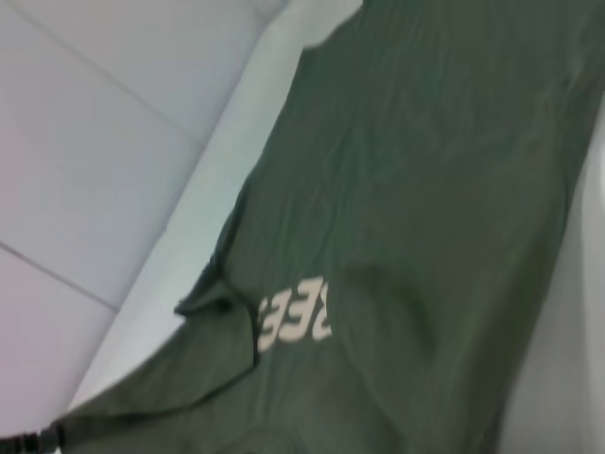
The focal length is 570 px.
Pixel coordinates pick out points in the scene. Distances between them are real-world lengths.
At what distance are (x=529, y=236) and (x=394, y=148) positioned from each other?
188 millimetres

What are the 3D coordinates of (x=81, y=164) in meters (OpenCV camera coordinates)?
(-0.403, -0.116, 1.026)

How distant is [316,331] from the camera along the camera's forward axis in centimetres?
40.5

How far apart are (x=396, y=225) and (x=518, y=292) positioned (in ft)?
0.400

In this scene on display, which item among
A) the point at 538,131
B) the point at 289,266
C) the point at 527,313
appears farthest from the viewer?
the point at 289,266

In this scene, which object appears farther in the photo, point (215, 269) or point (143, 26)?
point (143, 26)

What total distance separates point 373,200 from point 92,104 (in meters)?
0.789

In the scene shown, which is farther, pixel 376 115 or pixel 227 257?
pixel 227 257

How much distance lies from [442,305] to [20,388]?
0.790 metres

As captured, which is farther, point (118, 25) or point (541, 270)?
point (118, 25)

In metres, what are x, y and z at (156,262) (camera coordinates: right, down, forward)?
(-0.255, 0.055, 0.963)

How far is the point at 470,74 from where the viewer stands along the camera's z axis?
0.440m

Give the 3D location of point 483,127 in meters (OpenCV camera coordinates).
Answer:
(0.117, -0.069, 0.386)

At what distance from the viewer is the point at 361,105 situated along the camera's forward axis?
592mm

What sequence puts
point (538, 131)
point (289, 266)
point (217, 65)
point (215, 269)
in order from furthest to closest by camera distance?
point (217, 65) → point (215, 269) → point (289, 266) → point (538, 131)

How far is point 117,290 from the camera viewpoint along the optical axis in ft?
3.310

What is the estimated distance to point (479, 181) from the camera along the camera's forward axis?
0.357 metres

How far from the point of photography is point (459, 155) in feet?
1.276

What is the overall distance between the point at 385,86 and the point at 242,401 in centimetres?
32.7

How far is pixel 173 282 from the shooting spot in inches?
31.99

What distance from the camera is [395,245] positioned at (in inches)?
15.36

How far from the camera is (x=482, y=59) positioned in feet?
1.434

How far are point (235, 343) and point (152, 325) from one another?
31.4 cm
